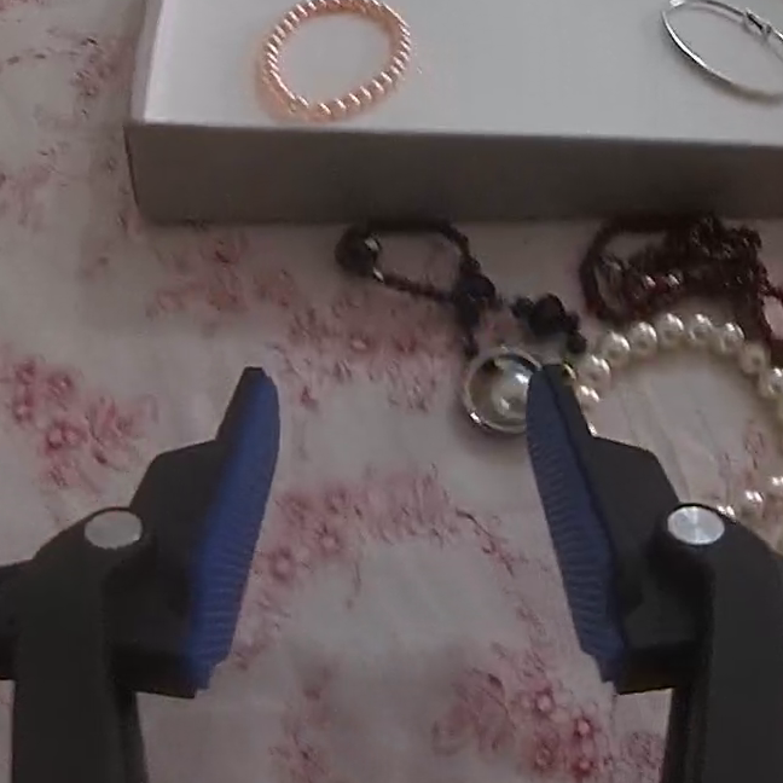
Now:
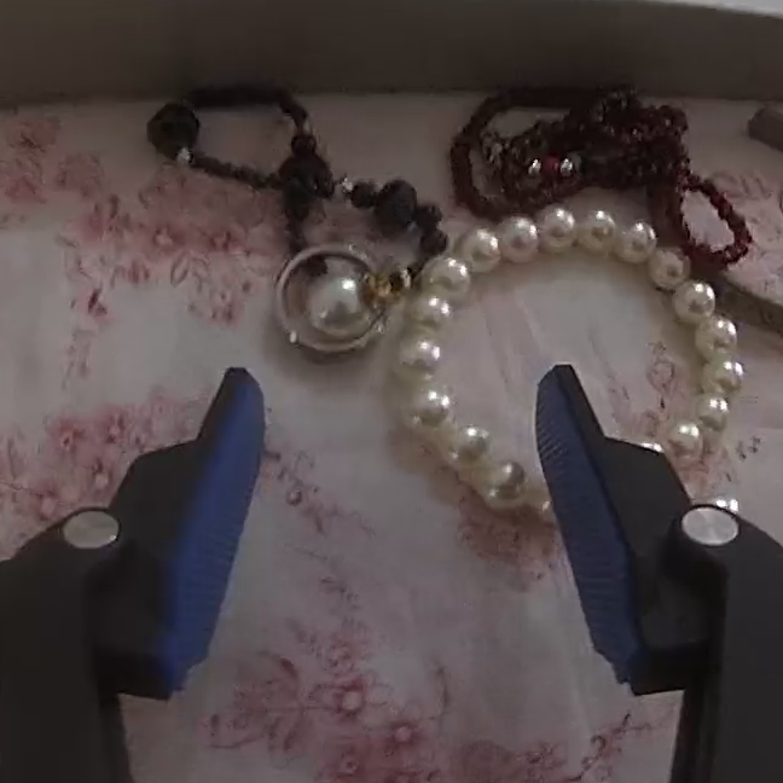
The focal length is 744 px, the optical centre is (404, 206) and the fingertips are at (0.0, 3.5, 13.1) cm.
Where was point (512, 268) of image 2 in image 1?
[637, 363]
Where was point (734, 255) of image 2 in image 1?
out of view
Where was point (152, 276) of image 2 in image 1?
[353, 374]
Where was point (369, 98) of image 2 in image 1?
[512, 226]
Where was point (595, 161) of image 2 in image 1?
[692, 275]
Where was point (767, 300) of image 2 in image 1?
out of view
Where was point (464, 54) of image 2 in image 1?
[578, 187]
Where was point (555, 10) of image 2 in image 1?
[659, 155]
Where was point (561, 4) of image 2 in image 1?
[664, 150]
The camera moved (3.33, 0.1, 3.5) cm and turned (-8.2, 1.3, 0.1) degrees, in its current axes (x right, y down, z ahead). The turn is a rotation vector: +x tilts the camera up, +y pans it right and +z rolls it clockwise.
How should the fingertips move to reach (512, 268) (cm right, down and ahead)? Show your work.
Same point in image 1: (637, 363)
Lens distortion: too large to triangulate
Depth by eye ≈ 15.4 cm
Right of the camera = (x - centre x) × depth / focal length = (512 - 404) × 15.4 / 744 = 2.2 cm
Down from the camera = (y - centre y) × depth / focal length = (268 - 206) × 15.4 / 744 = 1.3 cm
From the fingertips = (right, down, depth) - fingertips = (2.2, 1.3, 15.4) - (0.0, 3.5, 13.1) = (2.2, -2.2, 2.3) cm
Would closing now pinch that exact spot? no
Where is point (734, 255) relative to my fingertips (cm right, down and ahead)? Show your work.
Same point in image 1: out of view, so can't triangulate
Depth by eye ≈ 15.1 cm
Right of the camera ≈ 7.2 cm
Down from the camera ≈ 1.1 cm
From the fingertips = (right, down, depth) - fingertips = (7.2, 1.1, 15.1) - (0.0, 3.5, 13.1) = (7.2, -2.4, 2.0) cm
Would closing now pinch that exact spot? no
